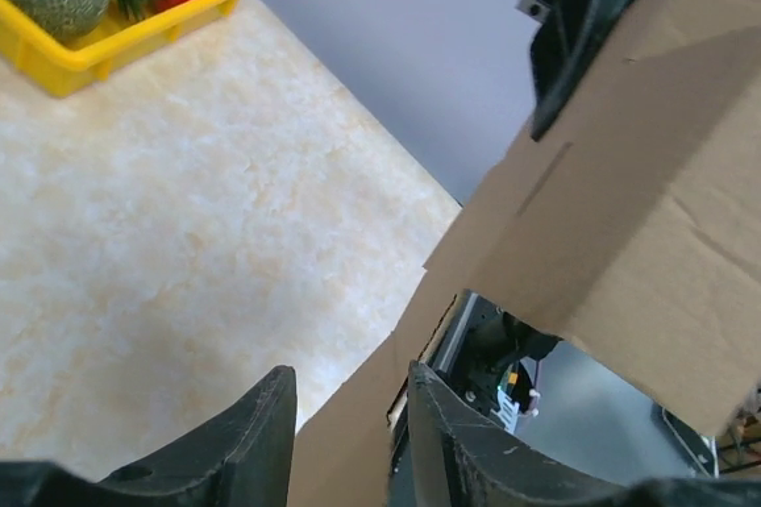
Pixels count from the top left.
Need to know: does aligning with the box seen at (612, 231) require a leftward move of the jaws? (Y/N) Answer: N.
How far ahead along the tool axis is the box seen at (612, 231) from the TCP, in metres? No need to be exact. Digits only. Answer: 0.02
